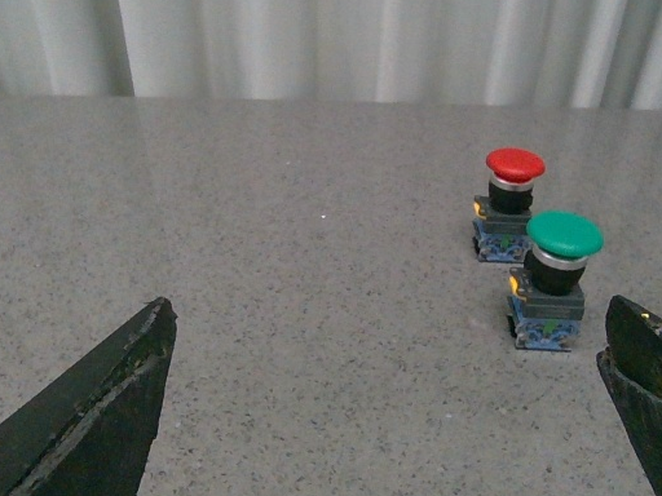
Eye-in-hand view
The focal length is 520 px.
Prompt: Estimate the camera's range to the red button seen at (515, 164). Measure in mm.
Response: about 336 mm

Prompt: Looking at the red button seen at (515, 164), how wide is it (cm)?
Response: about 3.6 cm

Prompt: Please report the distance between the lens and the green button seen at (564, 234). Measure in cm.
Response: about 26.6 cm

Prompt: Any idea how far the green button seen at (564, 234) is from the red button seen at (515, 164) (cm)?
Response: about 8.2 cm

